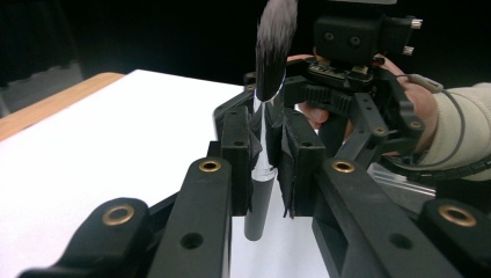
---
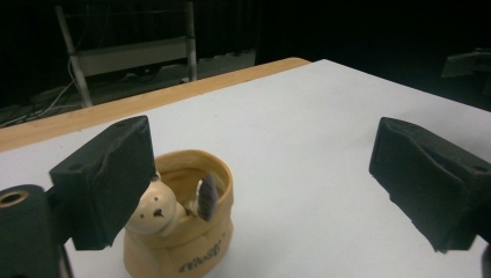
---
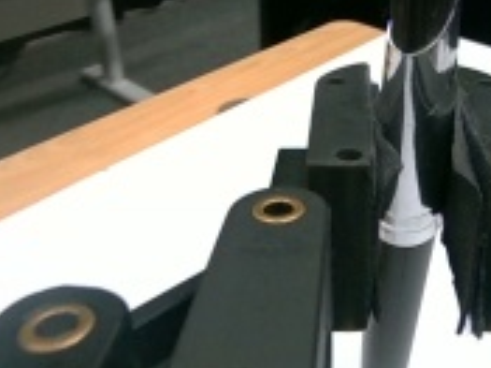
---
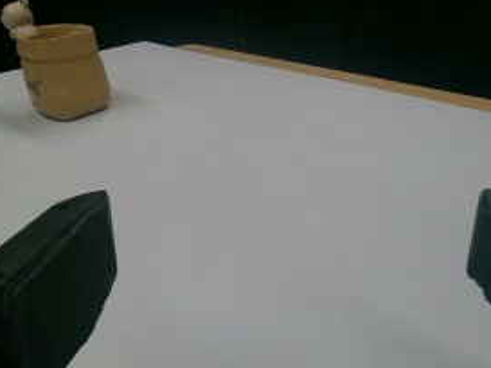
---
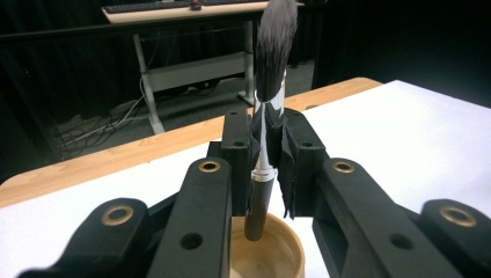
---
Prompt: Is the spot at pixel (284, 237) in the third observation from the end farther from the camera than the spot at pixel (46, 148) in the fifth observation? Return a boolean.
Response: False

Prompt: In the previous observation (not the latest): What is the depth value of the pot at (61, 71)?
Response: ~36.2 cm

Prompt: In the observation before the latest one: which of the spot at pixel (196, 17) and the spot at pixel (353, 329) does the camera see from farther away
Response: The spot at pixel (196, 17)

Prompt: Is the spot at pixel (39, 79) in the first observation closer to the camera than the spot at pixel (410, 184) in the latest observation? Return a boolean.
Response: False

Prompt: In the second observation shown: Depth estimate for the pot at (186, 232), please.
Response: ~15.0 cm

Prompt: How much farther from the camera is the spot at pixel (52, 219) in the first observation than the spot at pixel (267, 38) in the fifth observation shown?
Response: 16.8 cm

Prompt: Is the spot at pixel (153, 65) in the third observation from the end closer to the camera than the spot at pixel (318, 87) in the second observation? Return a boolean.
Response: False

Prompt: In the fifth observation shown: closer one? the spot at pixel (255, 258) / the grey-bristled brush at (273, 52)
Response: The grey-bristled brush at (273, 52)

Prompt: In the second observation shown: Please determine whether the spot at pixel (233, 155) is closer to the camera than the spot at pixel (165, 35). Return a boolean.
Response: True

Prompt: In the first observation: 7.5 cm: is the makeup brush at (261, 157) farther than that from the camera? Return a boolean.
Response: True

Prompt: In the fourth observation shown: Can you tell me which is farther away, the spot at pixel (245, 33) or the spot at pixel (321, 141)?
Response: The spot at pixel (245, 33)

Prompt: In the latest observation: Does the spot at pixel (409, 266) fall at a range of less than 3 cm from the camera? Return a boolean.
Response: False

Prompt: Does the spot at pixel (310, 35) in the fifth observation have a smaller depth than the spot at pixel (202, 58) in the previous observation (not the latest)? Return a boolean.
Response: False

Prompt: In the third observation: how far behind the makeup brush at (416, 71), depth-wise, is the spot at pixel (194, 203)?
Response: ~34.0 cm

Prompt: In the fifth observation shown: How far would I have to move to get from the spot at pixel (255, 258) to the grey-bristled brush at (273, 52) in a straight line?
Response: ~17.3 cm

